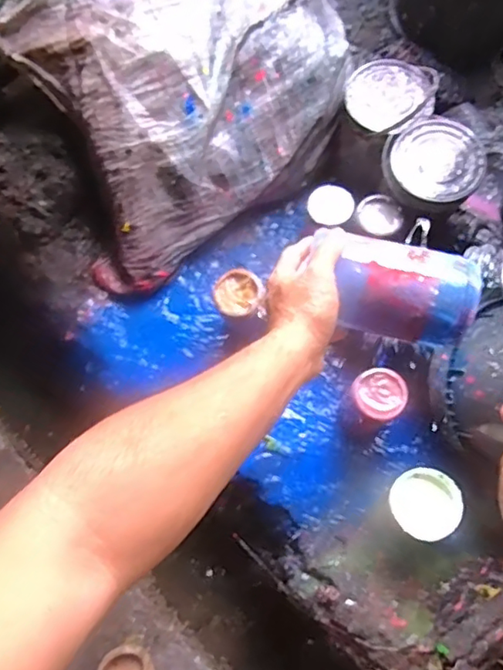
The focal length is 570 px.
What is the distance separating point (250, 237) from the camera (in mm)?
1289

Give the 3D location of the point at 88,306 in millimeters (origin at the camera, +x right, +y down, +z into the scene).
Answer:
(-358, -63, 1246)

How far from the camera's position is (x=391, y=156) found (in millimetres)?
1088

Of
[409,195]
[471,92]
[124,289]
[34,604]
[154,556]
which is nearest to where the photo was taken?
[34,604]

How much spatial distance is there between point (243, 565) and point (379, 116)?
1.065m

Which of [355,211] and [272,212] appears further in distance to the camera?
[272,212]

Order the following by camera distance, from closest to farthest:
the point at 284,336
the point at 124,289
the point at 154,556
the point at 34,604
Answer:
1. the point at 34,604
2. the point at 154,556
3. the point at 284,336
4. the point at 124,289

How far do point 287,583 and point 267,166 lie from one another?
2.762ft

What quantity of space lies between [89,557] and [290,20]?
1.111 meters

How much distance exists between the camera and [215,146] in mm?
1141

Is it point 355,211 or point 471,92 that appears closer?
point 355,211

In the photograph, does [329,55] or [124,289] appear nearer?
[329,55]

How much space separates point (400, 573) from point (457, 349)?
17.13 inches

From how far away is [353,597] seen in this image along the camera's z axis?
1056mm

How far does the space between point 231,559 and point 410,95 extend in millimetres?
1135

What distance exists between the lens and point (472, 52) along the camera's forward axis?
4.308 feet

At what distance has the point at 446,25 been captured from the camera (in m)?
1.255

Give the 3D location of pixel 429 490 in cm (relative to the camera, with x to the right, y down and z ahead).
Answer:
(31.4, 27.5, 100.3)

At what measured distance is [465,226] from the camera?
4.061 ft

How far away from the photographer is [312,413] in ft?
3.807

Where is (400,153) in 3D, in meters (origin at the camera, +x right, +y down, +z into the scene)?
(0.286, -0.349, 1.090)

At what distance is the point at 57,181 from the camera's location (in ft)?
4.130

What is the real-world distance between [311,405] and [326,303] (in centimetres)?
68.4
